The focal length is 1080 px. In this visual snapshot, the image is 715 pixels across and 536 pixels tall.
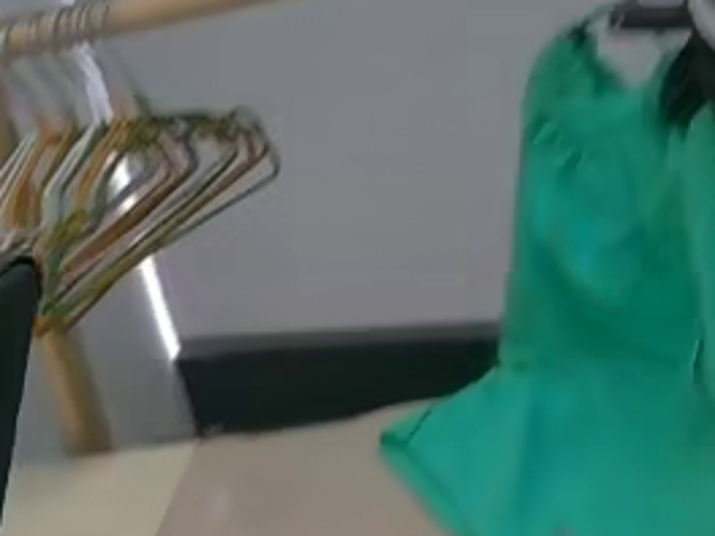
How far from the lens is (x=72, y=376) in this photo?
788 mm

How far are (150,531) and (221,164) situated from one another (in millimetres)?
298

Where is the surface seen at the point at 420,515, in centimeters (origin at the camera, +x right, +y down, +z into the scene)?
(3.4, 13.7, 60.2)

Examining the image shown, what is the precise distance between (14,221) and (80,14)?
0.486 ft

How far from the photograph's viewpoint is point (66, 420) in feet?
2.60

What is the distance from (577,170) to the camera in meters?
0.64

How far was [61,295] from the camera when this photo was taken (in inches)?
26.46

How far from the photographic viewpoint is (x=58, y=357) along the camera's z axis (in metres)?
0.78

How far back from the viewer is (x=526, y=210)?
0.68m

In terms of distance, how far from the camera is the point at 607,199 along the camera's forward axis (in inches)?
25.12

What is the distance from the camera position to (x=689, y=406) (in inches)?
24.51

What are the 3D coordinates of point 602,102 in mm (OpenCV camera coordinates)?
(139, -95, 616)

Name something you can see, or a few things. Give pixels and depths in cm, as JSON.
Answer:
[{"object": "shorts", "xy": [621, 352], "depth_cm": 67.1}]
